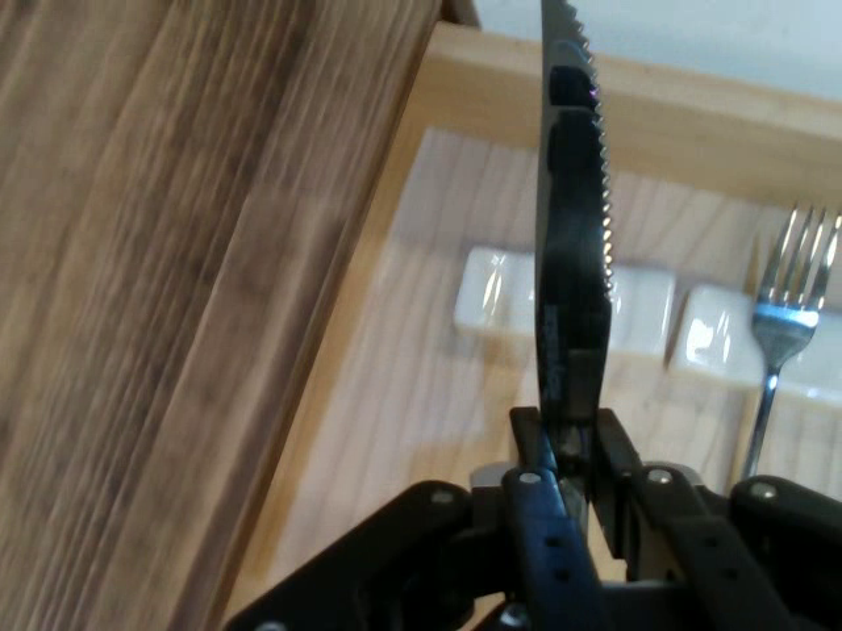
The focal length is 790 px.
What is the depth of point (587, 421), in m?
0.167
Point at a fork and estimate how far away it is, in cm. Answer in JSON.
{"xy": [784, 321], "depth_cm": 35.7}
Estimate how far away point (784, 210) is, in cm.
39.2
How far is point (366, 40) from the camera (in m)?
0.344
